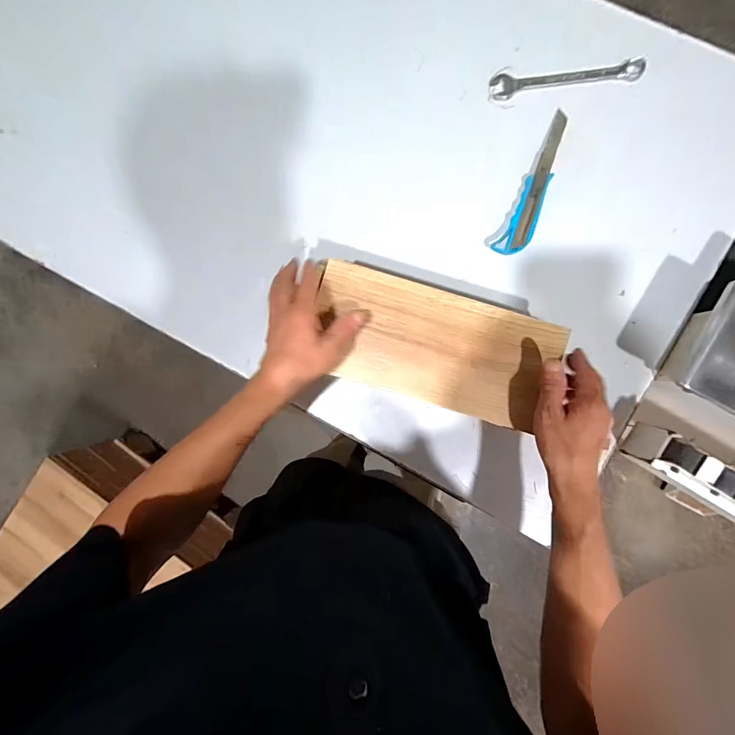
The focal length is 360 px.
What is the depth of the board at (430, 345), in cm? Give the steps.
Edges: (320, 283), (562, 356)
Actual size across the line of sight ≈ 30.9 cm
Apparent size = √((562 − 320)² + (356 − 283)²) = 253 px
Depth = focal length × actual size ÷ apparent size = 360 × 30.9 ÷ 253 = 44.0 cm
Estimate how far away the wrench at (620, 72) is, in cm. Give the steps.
Edges: (488, 89), (646, 63)
Actual size across the line of sight ≈ 21.9 cm
Apparent size = √((646 − 488)² + (89 − 63)²) = 160 px
Depth = focal length × actual size ÷ apparent size = 360 × 21.9 ÷ 160 = 49.3 cm
